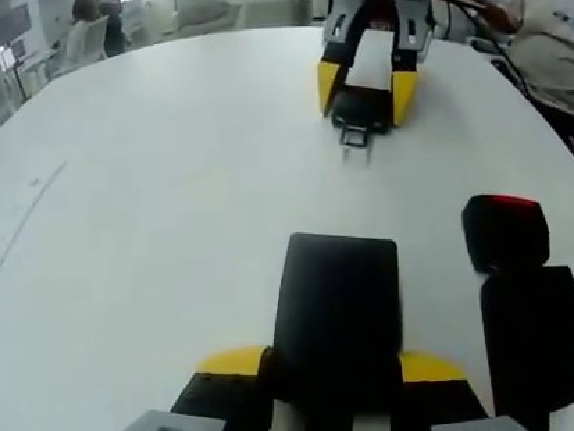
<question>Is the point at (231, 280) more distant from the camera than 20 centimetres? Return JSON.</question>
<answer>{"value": false}</answer>
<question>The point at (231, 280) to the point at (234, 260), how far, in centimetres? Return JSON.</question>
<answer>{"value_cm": 1.3}</answer>
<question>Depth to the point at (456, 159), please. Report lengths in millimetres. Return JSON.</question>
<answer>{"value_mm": 214}</answer>
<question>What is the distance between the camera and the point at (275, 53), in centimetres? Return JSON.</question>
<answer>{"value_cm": 40.6}</answer>
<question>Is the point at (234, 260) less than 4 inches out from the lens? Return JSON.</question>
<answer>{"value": false}</answer>
